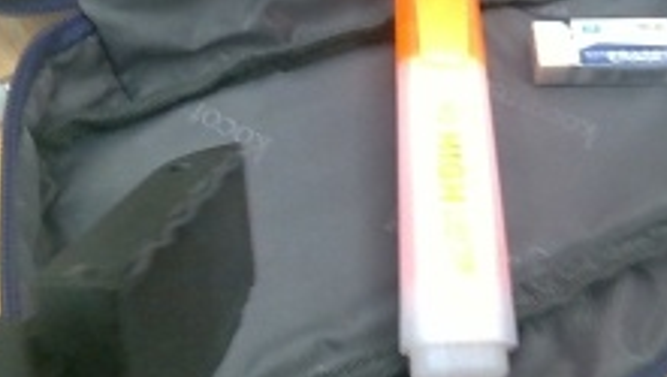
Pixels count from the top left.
- Check the photo: how much farther is the point at (16, 22) than the point at (511, 197)? Round it.
- 5 cm
- Where along the depth axis is the point at (140, 224), counting from the camera? Round it.
- 8 cm
- What's the distance from my viewpoint to the point at (532, 40)? Round it.
- 19 cm
- Depth comparison between the point at (318, 354) and the point at (92, 137): which is farther?
- The point at (92, 137)
- Tell me the distance between the camera and the point at (553, 70). Round it.
- 18 cm
- What's the length of the vector from the point at (553, 70) to the point at (16, 22)? Round it.
- 17 cm
